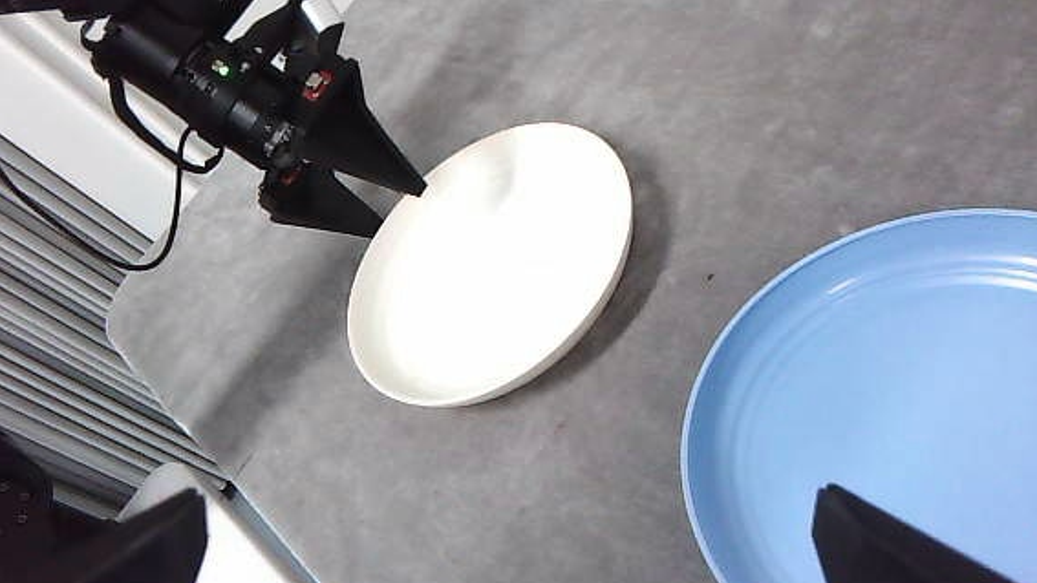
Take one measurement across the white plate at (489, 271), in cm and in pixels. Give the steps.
Real span: about 19.5 cm
Opposite edges: (374, 386), (611, 148)
Apparent span = sqrt((611 - 374)^2 + (386 - 148)^2) = 336 px
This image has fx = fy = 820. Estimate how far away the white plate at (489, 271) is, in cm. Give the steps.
Depth = focal length * real span / apparent span = 820 * 19.5 / 336 = 47.6 cm
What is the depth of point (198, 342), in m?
0.655
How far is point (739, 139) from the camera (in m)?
0.455
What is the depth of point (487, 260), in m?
0.516
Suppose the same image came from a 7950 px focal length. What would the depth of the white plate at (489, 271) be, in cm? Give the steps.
Depth = focal length * real span / apparent span = 7950 * 19.5 / 336 = 461.4 cm
